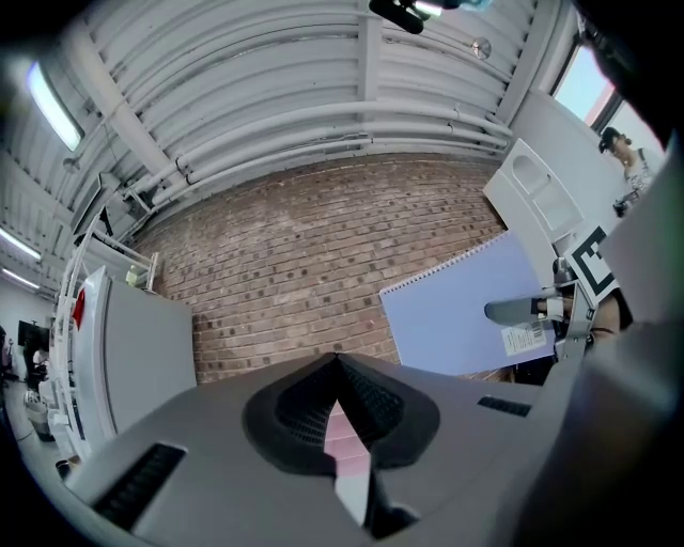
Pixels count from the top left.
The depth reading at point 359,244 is ninety-one centimetres.
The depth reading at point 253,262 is eighty-nine centimetres.
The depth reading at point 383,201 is one hundred three centimetres.
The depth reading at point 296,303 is eighty centimetres.
